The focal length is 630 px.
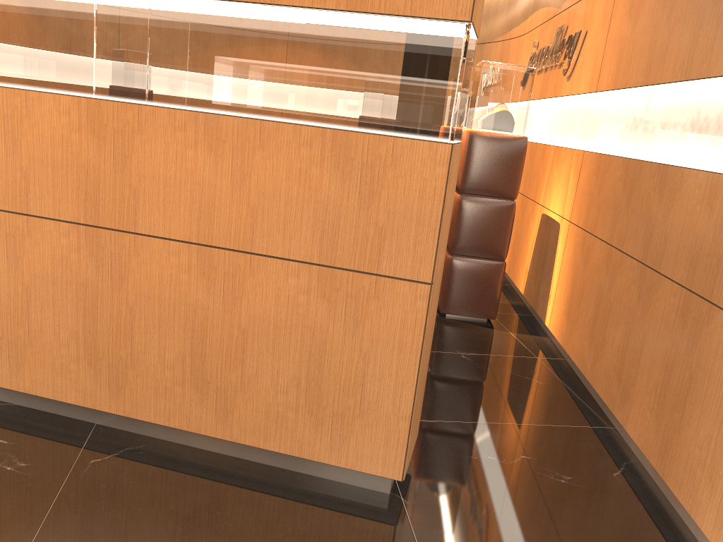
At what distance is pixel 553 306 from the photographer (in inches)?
185

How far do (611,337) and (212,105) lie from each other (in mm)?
2511

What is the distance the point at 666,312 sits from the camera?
9.63 feet

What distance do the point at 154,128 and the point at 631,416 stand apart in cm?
263

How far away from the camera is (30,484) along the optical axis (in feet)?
7.84

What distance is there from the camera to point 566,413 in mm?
3574

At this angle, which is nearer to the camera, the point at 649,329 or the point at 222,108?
the point at 222,108

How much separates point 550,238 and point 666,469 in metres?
2.54

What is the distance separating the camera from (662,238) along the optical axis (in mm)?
3071

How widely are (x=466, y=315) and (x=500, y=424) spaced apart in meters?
1.78

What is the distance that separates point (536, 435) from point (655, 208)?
132 cm

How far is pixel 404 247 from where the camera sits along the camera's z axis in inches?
91.1

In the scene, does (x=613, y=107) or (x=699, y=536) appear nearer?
(x=699, y=536)

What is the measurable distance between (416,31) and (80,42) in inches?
51.9

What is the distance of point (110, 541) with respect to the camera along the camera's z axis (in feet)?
7.03

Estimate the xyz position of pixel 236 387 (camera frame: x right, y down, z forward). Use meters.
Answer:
(-0.52, 0.49, 2.60)

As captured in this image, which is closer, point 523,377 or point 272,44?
point 272,44

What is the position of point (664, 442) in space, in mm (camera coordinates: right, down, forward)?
(1358, 772, 2810)

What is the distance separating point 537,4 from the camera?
260 inches

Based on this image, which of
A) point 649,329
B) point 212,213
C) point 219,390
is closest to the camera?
point 212,213

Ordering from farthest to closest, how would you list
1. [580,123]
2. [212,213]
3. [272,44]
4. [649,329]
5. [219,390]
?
[580,123] → [649,329] → [219,390] → [212,213] → [272,44]

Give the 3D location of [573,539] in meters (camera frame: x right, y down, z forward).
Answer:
(0.83, 1.05, 2.46)

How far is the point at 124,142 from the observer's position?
8.14 feet
